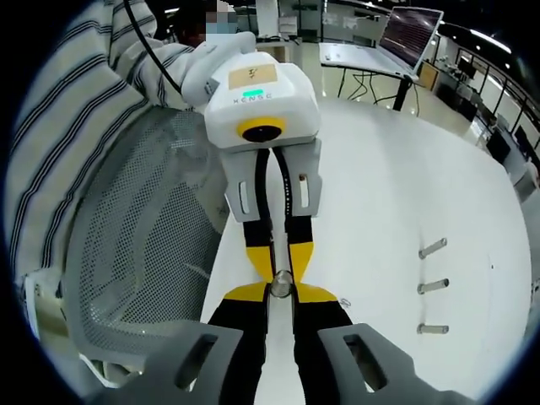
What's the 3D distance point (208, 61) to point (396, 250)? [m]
I'd say 0.297 meters.
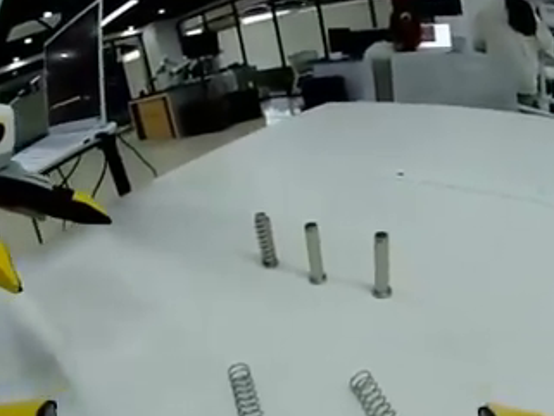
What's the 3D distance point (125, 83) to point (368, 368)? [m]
I'd say 6.197 meters.
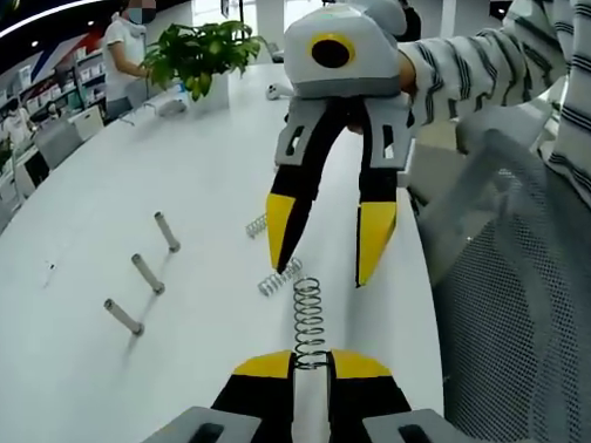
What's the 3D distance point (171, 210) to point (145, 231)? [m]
I'd say 0.054 meters.
